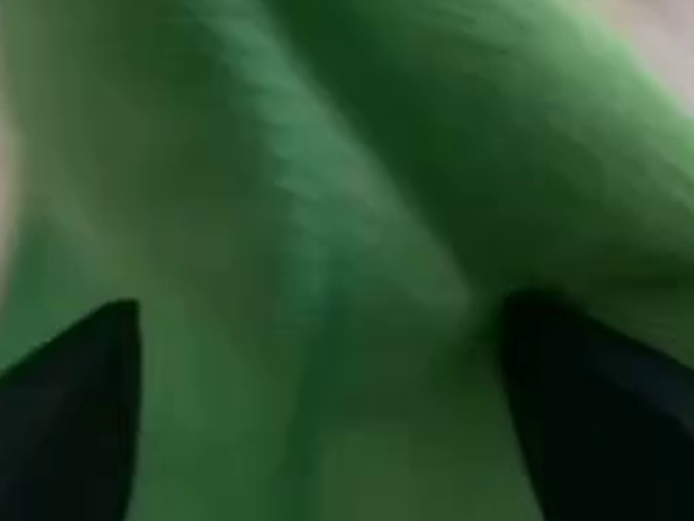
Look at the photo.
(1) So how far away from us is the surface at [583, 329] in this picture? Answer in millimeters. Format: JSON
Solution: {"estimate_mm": 100}
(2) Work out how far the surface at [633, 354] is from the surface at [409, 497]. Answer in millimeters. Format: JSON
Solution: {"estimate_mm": 39}
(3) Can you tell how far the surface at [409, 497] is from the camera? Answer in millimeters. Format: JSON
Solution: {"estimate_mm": 120}
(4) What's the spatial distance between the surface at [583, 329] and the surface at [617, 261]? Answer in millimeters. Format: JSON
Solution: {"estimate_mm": 8}
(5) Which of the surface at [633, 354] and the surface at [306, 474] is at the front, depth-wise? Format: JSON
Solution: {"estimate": "surface at [633, 354]"}
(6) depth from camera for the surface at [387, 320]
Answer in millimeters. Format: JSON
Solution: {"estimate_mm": 110}
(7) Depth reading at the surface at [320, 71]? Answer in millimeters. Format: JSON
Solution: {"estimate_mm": 102}
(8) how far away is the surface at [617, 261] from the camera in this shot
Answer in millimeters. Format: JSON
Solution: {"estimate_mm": 100}
